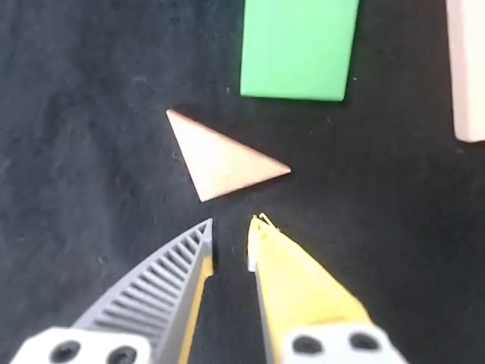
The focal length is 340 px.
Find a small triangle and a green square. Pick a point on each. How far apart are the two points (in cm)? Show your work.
Small triangle: at (223, 161), depth ≈ 12.9 cm
Green square: at (297, 47), depth ≈ 11.5 cm
Gap across the image ≈ 4.5 cm
Depth gap = 12.9 - 11.5 = 1.4 cm
Distance = √(gap across the image² + depth gap²) = √(4.5² + 1.4²) = 4.7 cm
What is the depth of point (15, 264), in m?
0.15
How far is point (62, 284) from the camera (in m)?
0.15
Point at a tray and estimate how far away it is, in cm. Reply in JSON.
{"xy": [470, 68], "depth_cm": 12.0}
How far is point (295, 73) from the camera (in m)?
0.12
